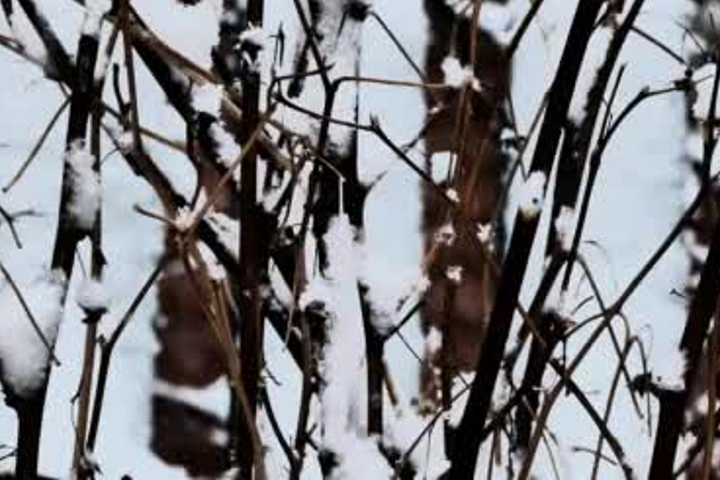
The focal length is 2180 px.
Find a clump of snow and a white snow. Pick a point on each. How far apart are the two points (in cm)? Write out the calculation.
Clump of snow: pixel (341, 336), depth: about 83.4 cm
White snow: pixel (24, 332), depth: about 81.3 cm
Offset across the image: about 12.0 cm
Depth offset = 83.4 - 81.3 = 2.1 cm
Total distance = sqrt(offset across the image^2 + depth offset^2) = sqrt(12.0^2 + 2.1^2) = 12.2 cm
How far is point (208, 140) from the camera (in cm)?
90.1
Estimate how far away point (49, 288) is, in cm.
81.4
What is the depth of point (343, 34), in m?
0.849
